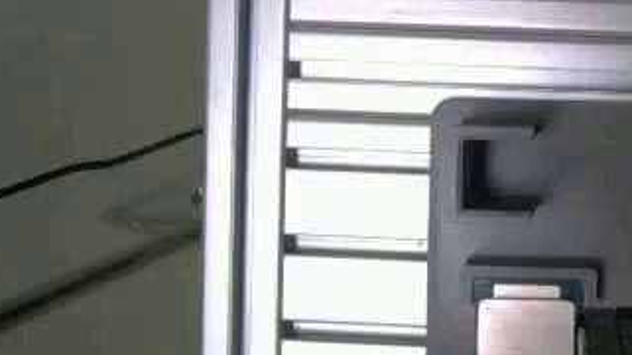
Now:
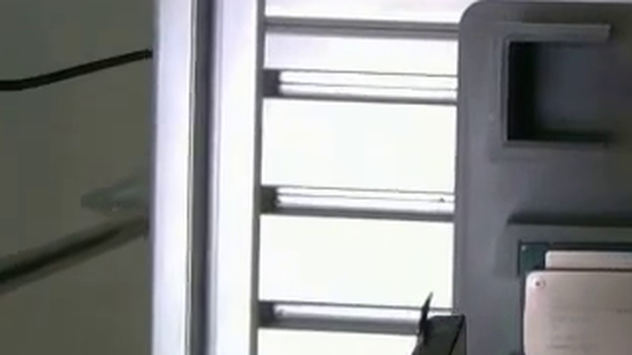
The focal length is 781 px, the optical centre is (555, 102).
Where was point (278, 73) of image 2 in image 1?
[297, 150]
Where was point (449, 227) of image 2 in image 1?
[424, 266]
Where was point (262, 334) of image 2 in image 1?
[285, 344]
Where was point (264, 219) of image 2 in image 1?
[286, 259]
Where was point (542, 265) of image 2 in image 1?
[490, 295]
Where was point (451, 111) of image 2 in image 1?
[426, 178]
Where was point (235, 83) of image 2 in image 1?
[264, 159]
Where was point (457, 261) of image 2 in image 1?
[430, 292]
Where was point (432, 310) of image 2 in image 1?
[411, 327]
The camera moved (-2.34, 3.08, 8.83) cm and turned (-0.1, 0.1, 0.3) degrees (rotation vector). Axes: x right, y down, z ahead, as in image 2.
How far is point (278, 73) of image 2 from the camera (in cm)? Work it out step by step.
Same point in image 1: (297, 150)
Lens distortion: small
With the camera's turn undone = (297, 150) rotated by (0.1, -0.1, -0.3) degrees = (296, 150)
Disparity in y = 150 - 73 = 77 px
Pixels from centre = 150 - 102 = 48 px
Depth = (focal length * move down - pixels from centre * move ahead) / disparity = (781 * 3.08 - 48 * 8.83) / 77 = (2405.48 - 423.84) / 77 = 1981.64 / 77 = 25.7 cm
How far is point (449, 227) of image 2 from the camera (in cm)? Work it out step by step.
Same point in image 1: (424, 266)
Lens distortion: small
With the camera's turn undone = (424, 266) rotated by (0.1, -0.1, -0.3) degrees = (424, 265)
Disparity in y = 265 - 227 = 38 px
Pixels from centre = 265 - 102 = 163 px
Depth = (focal length * move down - pixels from centre * move ahead) / disparity = (781 * 3.08 - 163 * 8.83) / 38 = (2405.48 - 1439.29) / 38 = 966.19 / 38 = 25.4 cm
